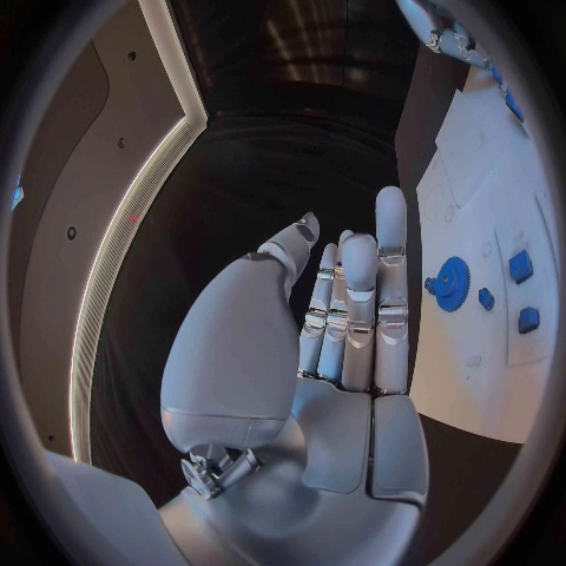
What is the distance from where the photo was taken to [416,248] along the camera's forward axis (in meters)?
0.273

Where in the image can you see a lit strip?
(131, 223)

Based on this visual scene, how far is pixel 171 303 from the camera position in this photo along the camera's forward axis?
27.21 inches

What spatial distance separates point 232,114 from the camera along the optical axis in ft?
4.082

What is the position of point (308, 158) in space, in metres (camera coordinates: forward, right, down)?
(0.871, 0.142, -0.621)

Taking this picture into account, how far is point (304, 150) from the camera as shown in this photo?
0.902m

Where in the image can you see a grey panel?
[106, 143]

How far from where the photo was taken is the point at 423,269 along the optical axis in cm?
23.4

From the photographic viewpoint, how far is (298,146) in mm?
920

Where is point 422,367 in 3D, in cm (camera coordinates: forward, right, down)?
(16.5, 19.6, 9.6)

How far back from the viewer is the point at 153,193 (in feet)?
3.327

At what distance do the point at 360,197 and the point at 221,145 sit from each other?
43.67 inches

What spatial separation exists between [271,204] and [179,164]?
1066 mm

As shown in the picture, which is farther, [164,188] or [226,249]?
[164,188]

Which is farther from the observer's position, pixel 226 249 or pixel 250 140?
pixel 250 140

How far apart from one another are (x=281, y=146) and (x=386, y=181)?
70.2cm

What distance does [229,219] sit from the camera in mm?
788

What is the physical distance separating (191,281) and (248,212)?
0.400 metres
